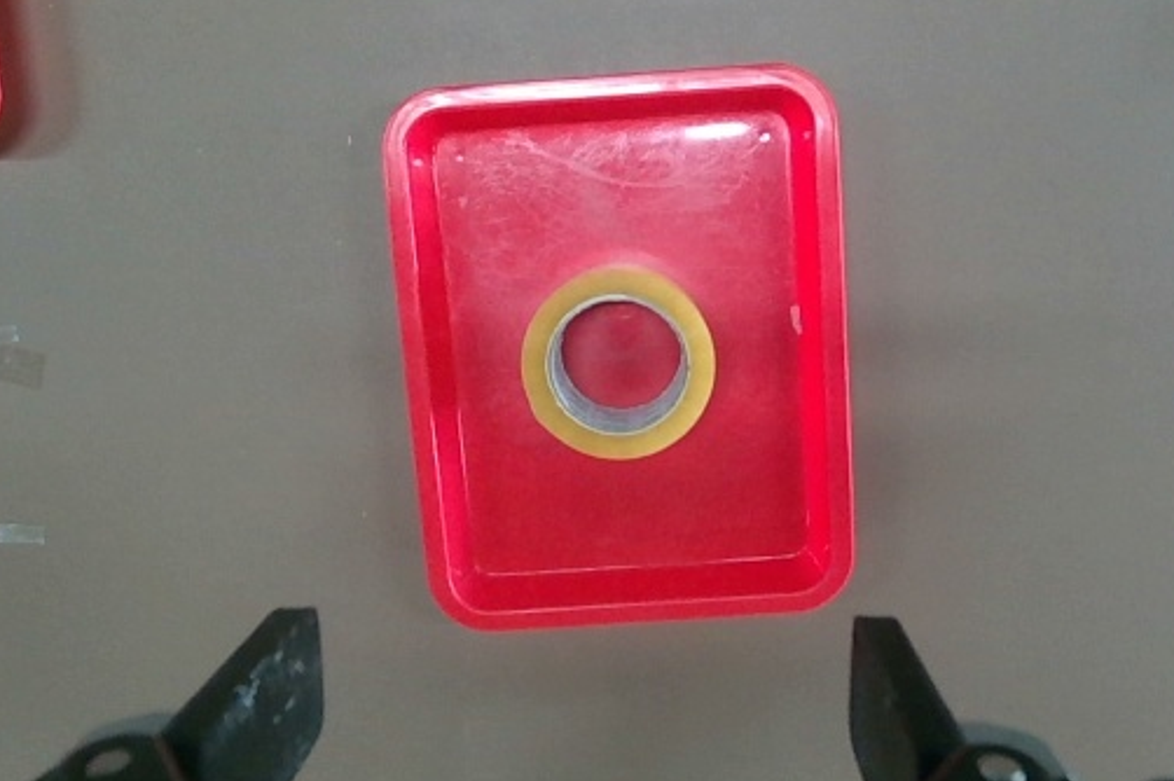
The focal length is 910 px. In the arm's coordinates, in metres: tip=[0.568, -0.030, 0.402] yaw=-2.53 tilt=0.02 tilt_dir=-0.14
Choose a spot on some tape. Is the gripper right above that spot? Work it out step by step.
Tape: at (618, 361)
Where the gripper would land: (639, 334)
Error right in the picture ≈ -0.013 m
Error up in the picture ≈ -0.017 m
Picture right, in the arm's axes = (cos(yaw), sin(yaw)) = (cos(-2.53), sin(-2.53)) = (-0.819, -0.574)
Picture up, in the arm's axes = (-sin(yaw), cos(yaw)) = (0.574, -0.819)
Move = error right × picture right + error up × picture up = -0.013 × (-0.819, -0.574) + (-0.017) × (0.574, -0.819) = (0.001, 0.021) m
Goal = tip + move = (0.568, -0.030) + (0.001, 0.021) = (0.569, -0.009) m
Distance to move = √(0.001² + 0.021²) = 0.021 m
Lined up (within 0.02 m)? 0.021 ≥ 0.02, so no
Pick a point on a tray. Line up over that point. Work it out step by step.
Tray: at (440, 517)
Where the gripper would land: (639, 334)
Error right in the picture ≈ -0.125 m
Error up in the picture ≈ -0.112 m
Picture right, in the arm's axes = (cos(yaw), sin(yaw)) = (cos(-2.53), sin(-2.53)) = (-0.819, -0.574)
Picture up, in the arm's axes = (-sin(yaw), cos(yaw)) = (0.574, -0.819)
Move = error right × picture right + error up × picture up = -0.125 × (-0.819, -0.574) + (-0.112) × (0.574, -0.819) = (0.038, 0.163) m
Goal = tip + move = (0.568, -0.030) + (0.038, 0.163) = (0.606, 0.133) m
Distance to move = √(0.038² + 0.163²) = 0.167 m
Lined up before the move (within 0.02 m)? 0.167 ≥ 0.02, so no
